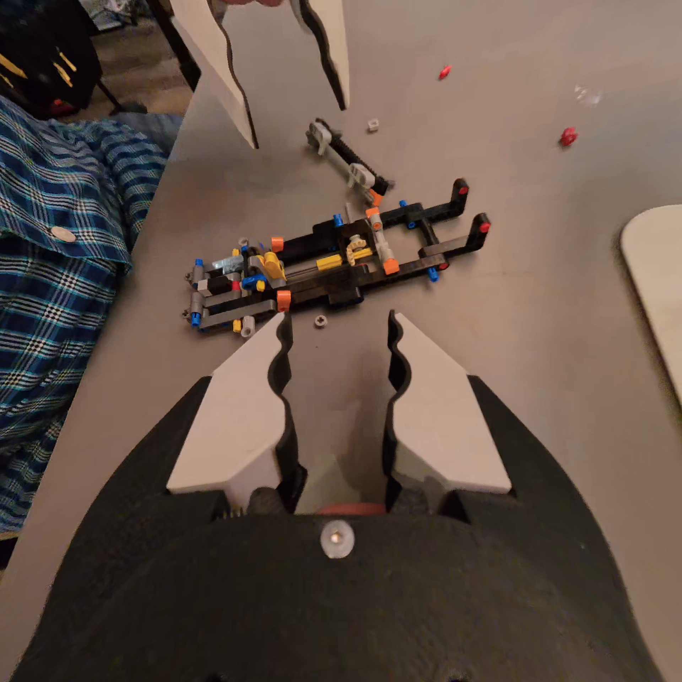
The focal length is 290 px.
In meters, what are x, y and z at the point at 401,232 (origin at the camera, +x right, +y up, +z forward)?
(0.043, 0.077, 0.203)

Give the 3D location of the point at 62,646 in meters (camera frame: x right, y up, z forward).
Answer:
(-0.040, -0.044, 0.041)

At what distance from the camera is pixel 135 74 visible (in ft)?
6.175

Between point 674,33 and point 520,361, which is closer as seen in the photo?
point 520,361

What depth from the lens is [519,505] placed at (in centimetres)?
5.8

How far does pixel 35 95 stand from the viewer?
3.676 ft

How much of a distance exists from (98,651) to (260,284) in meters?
0.157

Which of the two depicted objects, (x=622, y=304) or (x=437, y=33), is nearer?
(x=622, y=304)

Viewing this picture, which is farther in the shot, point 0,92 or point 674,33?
point 0,92

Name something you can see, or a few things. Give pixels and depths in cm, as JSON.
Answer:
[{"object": "chassis", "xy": [332, 284], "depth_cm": 18.3}, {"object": "rack", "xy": [354, 173], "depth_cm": 21.1}, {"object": "grey bush", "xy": [321, 320], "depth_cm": 18.8}, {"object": "white board", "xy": [656, 276], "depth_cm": 15.6}]

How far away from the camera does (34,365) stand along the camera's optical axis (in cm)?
16.8

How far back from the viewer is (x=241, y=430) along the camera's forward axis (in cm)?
7.3

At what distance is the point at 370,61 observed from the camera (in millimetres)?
286

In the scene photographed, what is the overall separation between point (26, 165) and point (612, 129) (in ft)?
1.258

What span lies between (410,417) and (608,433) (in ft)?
0.417

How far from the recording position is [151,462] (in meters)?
0.065

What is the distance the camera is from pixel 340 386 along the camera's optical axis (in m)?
0.169

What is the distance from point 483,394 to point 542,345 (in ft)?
0.331
